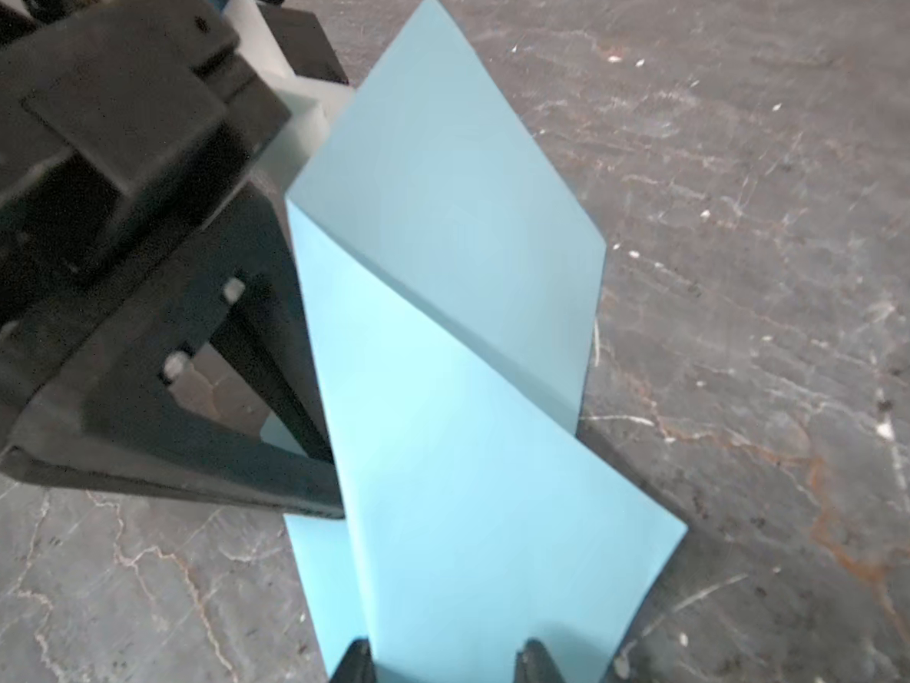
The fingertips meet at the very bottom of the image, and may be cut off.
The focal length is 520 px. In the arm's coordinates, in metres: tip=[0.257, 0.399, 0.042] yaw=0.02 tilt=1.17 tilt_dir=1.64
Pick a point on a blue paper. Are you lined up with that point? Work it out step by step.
Blue paper: pixel (460, 385)
Where the gripper would land if lowered straight down: (441, 662)
Offset right in the picture ~ 0.006 m
Offset up in the picture ~ 0.050 m
Picture right, in the arm's axes = (cos(yaw), sin(yaw)) = (cos(0.02), sin(0.02)) = (1.000, 0.020)
Picture up, in the arm's axes = (-sin(yaw), cos(yaw)) = (-0.020, 1.000)
Move = offset right * picture right + offset up * picture up = 0.006 * (1.000, 0.020) + 0.050 * (-0.020, 1.000) = (0.005, 0.050) m
Goal = tip + move = (0.257, 0.399) + (0.005, 0.050) = (0.262, 0.449) m
Distance to move = sqrt(0.005**2 + 0.050**2) = 0.050 m
Lined up (within 0.02 m)? 0.050 >= 0.02, so no
